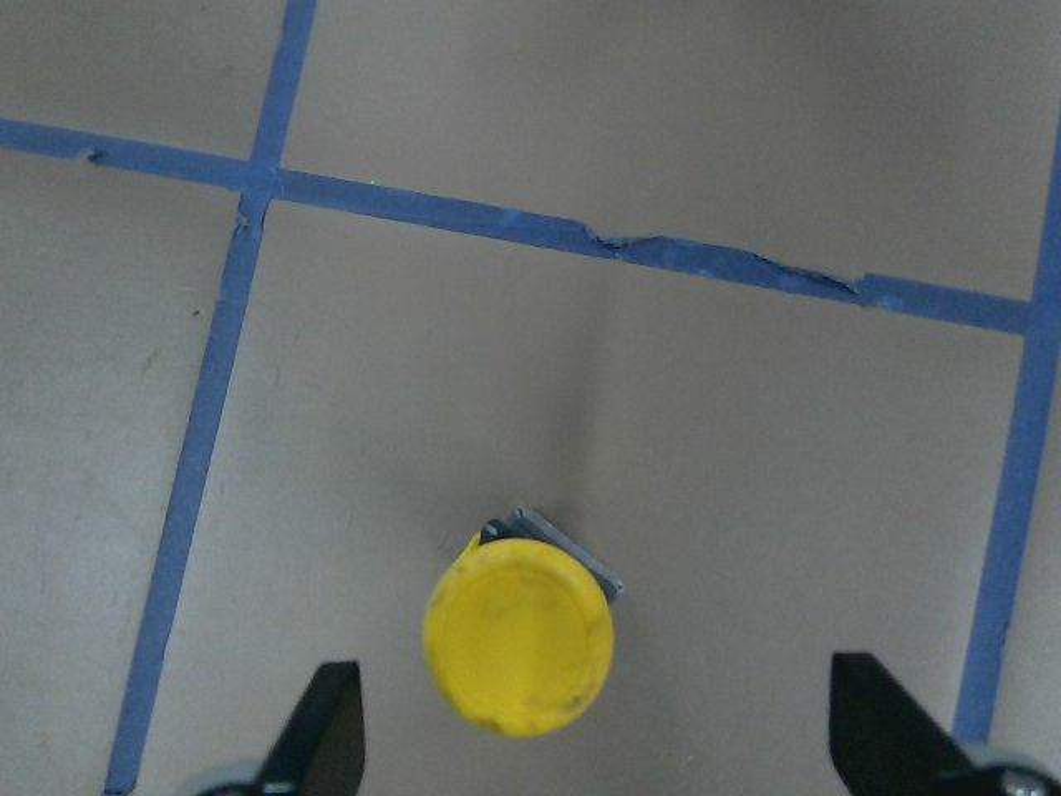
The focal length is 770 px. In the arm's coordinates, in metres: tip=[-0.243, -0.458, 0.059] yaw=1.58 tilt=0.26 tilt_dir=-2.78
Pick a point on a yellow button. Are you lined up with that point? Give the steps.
Yellow button: at (518, 622)
Where the gripper would land: (591, 673)
Offset right in the picture: about -0.016 m
Offset up in the picture: about 0.011 m
Picture right, in the arm's axes = (cos(yaw), sin(yaw)) = (cos(1.58), sin(1.58)) = (-0.009, 1.000)
Picture up, in the arm's axes = (-sin(yaw), cos(yaw)) = (-1.000, -0.009)
Move = offset right * picture right + offset up * picture up = -0.016 * (-0.009, 1.000) + 0.011 * (-1.000, -0.009) = (-0.011, -0.016) m
Target = tip + move = (-0.243, -0.458) + (-0.011, -0.016) = (-0.254, -0.474) m
Distance to move = sqrt((-0.011)^2 + (-0.016)^2) = 0.019 m
Lined up (within 0.02 m)? 0.019 < 0.02, so yes
